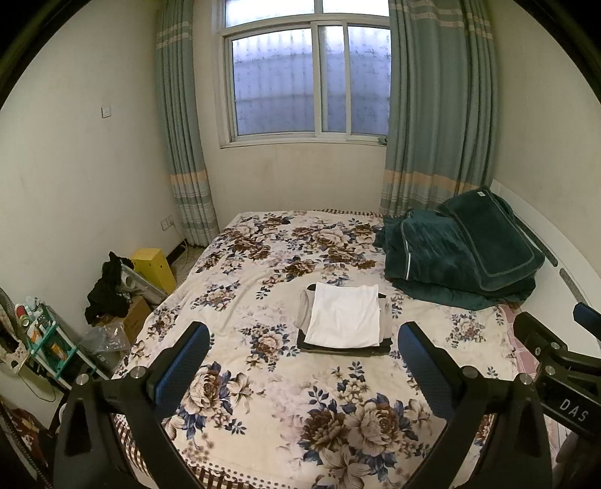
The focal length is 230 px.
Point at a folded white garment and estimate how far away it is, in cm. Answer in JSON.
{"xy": [344, 315], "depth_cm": 66.6}
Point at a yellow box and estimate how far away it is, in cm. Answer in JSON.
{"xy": [152, 265], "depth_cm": 143.0}
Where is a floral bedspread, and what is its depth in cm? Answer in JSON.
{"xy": [263, 406], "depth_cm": 58.3}
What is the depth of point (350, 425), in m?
0.517
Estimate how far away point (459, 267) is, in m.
0.799
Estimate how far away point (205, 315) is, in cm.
88.0
